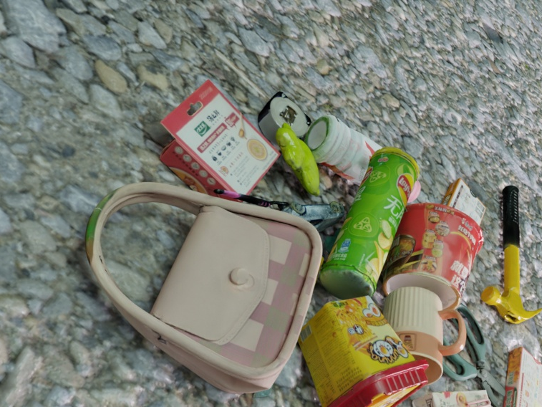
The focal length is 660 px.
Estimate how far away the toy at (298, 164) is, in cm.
86.4
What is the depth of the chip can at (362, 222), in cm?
85.0
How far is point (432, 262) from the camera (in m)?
0.855
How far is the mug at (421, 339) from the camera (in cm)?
84.6
